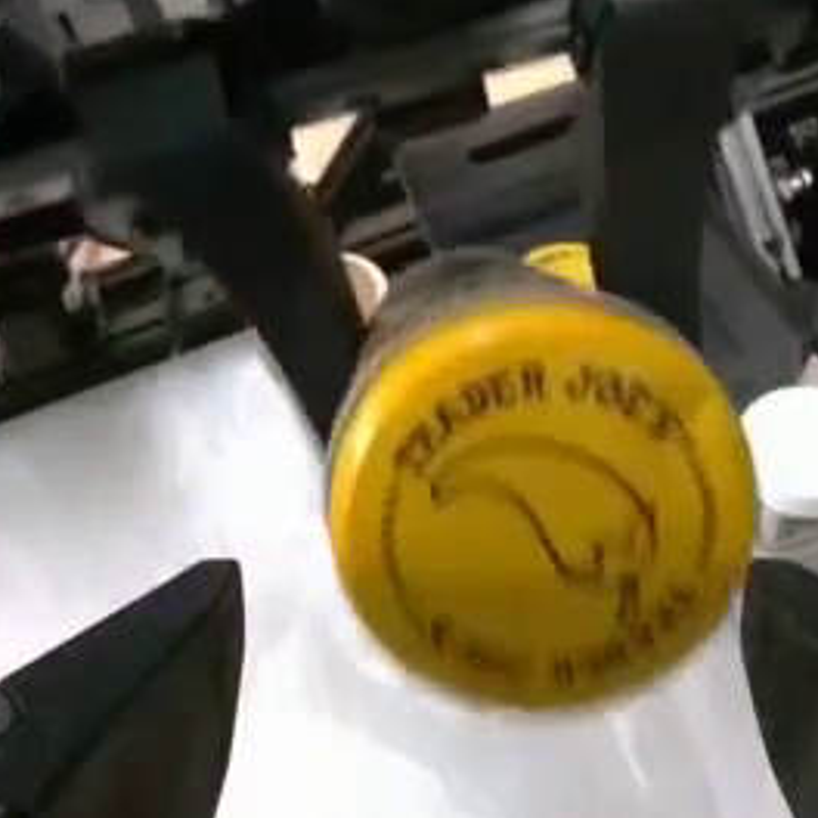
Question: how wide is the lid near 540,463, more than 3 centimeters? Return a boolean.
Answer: True

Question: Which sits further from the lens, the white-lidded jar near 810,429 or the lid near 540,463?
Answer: white-lidded jar

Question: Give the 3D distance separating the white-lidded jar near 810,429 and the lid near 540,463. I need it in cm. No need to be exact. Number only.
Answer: 25

